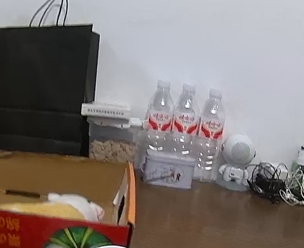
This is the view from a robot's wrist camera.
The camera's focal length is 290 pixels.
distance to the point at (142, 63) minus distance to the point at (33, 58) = 107 mm
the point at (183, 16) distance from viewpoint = 723 mm
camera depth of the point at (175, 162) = 610 mm
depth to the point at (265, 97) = 739 mm
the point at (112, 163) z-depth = 428 mm
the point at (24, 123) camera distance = 619 mm
